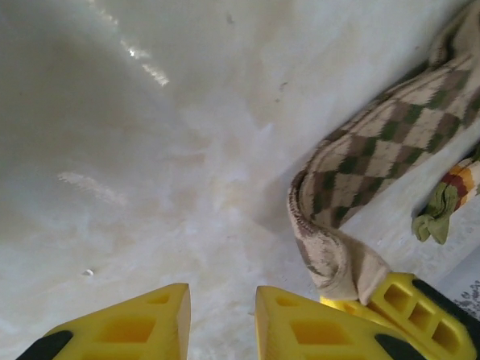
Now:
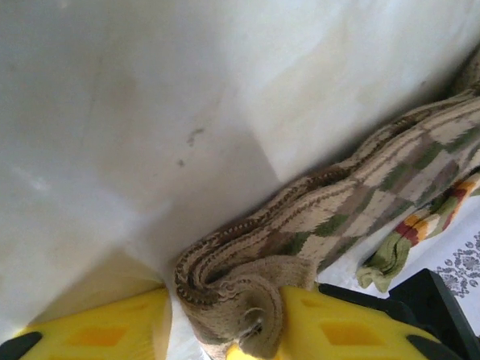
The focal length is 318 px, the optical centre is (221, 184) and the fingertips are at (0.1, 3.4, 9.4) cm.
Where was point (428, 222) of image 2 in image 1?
[471, 169]
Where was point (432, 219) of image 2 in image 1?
[474, 166]
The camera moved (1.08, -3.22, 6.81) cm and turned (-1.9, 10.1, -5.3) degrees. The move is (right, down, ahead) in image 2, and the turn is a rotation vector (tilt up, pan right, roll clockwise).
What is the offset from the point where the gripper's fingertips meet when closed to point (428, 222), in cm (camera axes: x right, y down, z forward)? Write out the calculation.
Same point in image 1: (471, 169)
Lens distortion: small
Corrected for the turn = (471, 169) rotated by (1.9, -10.1, 5.3) degrees = (392, 179)
Shift in y = 179 − 222 = -43 px
Pixels from centre = 179 − 184 = -5 px
Depth = (focal length × move down − pixels from centre × move ahead) ÷ shift = (318 × (-3.22) − (-5) × 6.81) ÷ (-43) = (-1023.96 − (-34.05)) ÷ (-43) = -989.91 ÷ (-43) = 23.0 cm
Right of the camera ≈ 15.3 cm
Down from the camera ≈ 2.8 cm
Offset = (right, down, depth) − fingertips = (15.3, 2.8, 23.0) − (0.1, 3.4, 9.4) = (15.2, -0.6, 13.6) cm
Between the fingers? no
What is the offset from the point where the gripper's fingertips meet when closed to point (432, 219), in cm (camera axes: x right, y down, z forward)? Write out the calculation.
Same point in image 1: (474, 166)
Lens distortion: small
Corrected for the turn = (474, 166) rotated by (1.9, -10.1, 5.3) degrees = (394, 176)
Shift in y = 176 − 219 = -43 px
Pixels from centre = 176 − 184 = -8 px
Depth = (focal length × move down − pixels from centre × move ahead) ÷ shift = (318 × (-3.22) − (-8) × 6.81) ÷ (-43) = (-1023.96 − (-54.48)) ÷ (-43) = -969.48 ÷ (-43) = 22.5 cm
Right of the camera ≈ 15.2 cm
Down from the camera ≈ 2.5 cm
Offset = (right, down, depth) − fingertips = (15.2, 2.5, 22.5) − (0.1, 3.4, 9.4) = (15.1, -0.9, 13.1) cm
Between the fingers? no
